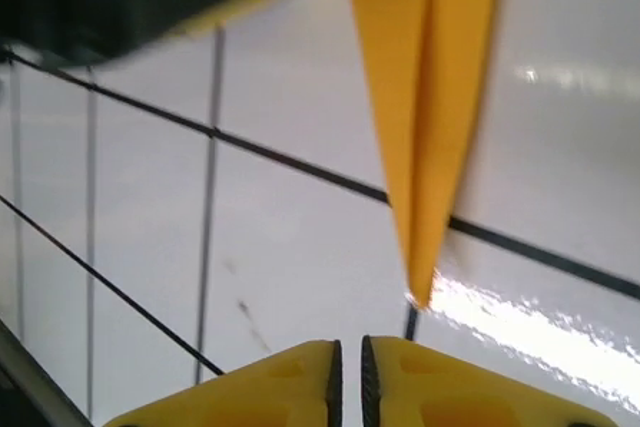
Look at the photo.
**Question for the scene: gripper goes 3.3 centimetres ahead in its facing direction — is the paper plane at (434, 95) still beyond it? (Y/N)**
Y

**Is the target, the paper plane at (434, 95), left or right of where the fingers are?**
Right

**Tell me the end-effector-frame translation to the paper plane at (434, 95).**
Right: 2.2 centimetres, up: 2.1 centimetres and forward: 7.2 centimetres

